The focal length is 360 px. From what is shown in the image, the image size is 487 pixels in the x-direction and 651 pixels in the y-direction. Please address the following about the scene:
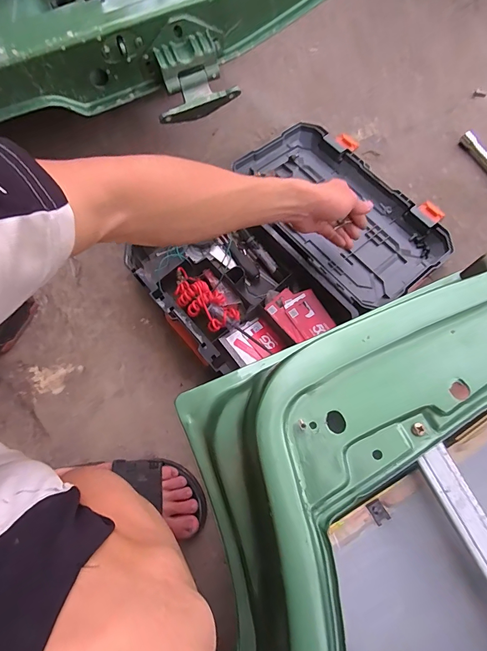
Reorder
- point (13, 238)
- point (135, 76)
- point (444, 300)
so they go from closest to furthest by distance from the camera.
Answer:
point (13, 238) < point (444, 300) < point (135, 76)

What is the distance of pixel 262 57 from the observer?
0.827 meters

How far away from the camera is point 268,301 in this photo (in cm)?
60.4

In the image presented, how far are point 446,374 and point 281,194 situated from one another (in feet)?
0.885

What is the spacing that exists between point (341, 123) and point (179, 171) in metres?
0.567

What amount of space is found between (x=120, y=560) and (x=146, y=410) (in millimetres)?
428

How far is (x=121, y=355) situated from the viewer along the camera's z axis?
641 millimetres

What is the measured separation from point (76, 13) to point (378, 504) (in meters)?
0.697

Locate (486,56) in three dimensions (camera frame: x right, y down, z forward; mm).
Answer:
(529, -584, 829)

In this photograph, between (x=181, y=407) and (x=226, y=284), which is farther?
(x=226, y=284)

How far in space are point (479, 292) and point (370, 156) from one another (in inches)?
20.12

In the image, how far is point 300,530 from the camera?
0.288 m

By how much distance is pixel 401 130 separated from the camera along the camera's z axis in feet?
2.520

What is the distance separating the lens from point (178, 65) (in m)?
0.517

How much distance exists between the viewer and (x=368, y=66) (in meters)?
0.820

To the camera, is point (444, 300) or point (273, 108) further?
point (273, 108)

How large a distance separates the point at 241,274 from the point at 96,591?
494 millimetres

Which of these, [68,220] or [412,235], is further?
[412,235]

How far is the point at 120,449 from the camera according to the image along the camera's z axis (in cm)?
59.5

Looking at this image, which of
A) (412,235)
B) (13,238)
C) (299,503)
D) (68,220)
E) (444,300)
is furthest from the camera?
(412,235)

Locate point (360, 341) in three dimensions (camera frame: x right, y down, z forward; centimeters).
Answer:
(10.6, 1.6, 33.2)

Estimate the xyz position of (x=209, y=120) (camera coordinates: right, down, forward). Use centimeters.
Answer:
(-7.2, -43.2, 78.4)

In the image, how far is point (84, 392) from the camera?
625 mm
